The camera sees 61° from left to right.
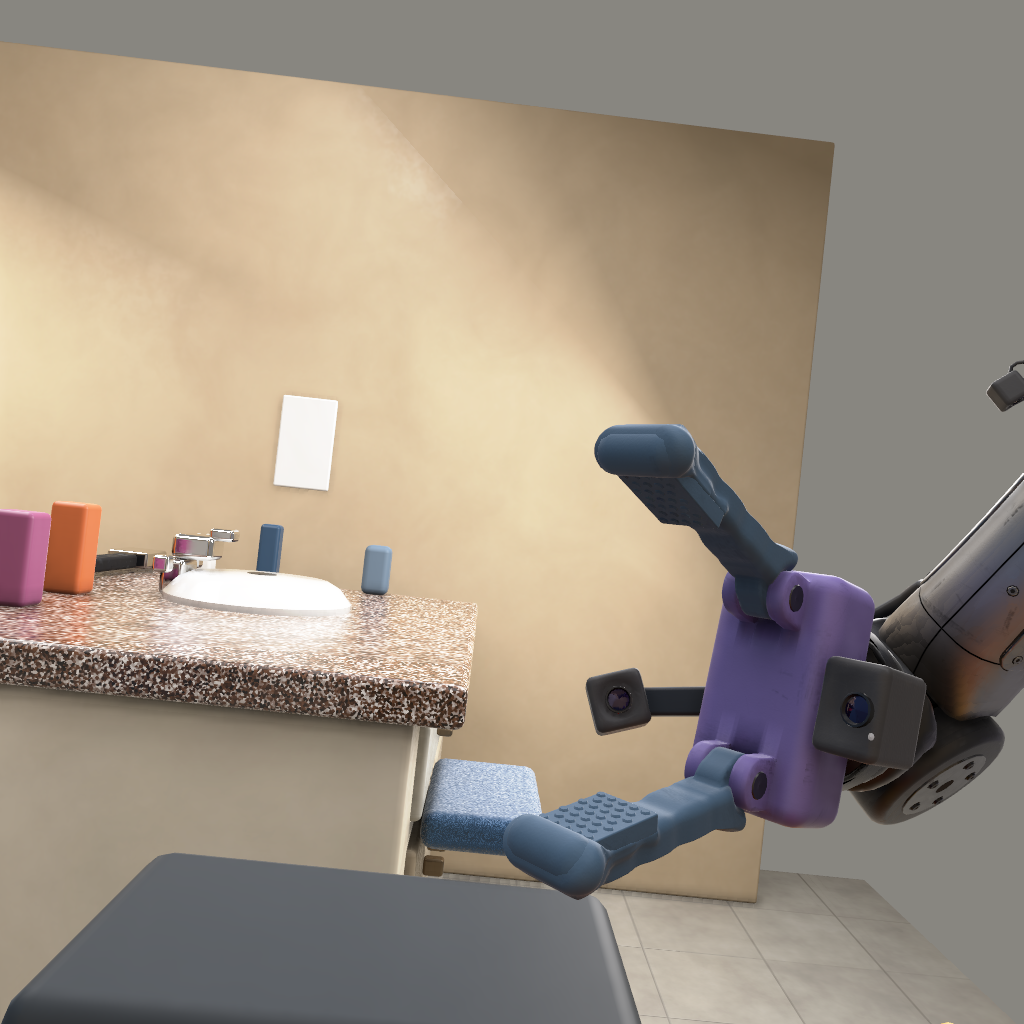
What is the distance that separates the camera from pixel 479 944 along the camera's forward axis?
35.1 cm

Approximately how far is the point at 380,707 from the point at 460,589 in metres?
1.533

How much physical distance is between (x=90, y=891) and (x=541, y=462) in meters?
1.850

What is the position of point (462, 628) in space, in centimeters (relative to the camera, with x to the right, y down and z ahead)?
(-11.6, 27.4, 204.2)

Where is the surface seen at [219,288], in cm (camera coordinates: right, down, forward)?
(-95.8, -73.2, 284.1)

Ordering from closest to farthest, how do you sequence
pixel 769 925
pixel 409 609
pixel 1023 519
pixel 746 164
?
pixel 1023 519, pixel 409 609, pixel 769 925, pixel 746 164

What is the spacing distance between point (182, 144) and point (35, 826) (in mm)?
2285

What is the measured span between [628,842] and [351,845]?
48.48 inches

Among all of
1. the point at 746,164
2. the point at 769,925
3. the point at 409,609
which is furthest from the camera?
the point at 746,164

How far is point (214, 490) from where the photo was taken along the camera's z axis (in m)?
2.831

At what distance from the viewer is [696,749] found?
0.301 metres

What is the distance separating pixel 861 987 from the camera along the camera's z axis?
93.58 inches

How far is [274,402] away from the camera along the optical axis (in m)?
2.840

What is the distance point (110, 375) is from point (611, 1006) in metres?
2.916

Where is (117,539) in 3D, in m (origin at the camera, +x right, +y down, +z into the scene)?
(-1.282, 0.089, 2.820)

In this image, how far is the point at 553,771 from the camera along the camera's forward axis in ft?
9.342

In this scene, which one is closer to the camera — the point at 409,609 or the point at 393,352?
the point at 409,609

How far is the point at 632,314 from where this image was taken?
2.877 m

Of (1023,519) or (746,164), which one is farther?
(746,164)

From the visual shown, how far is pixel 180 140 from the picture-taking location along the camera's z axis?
9.332 feet

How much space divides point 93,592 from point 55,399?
1151 mm

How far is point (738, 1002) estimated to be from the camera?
2.227 m
